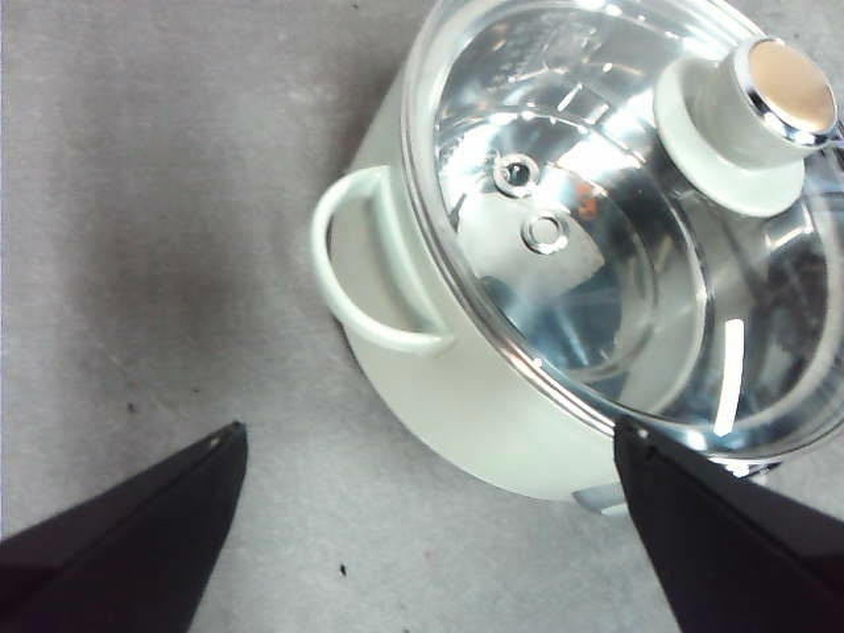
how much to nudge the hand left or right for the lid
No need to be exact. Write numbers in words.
One hundred twenty-six millimetres to the right.
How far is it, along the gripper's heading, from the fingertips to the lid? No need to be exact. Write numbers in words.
Two hundred fifty-two millimetres.
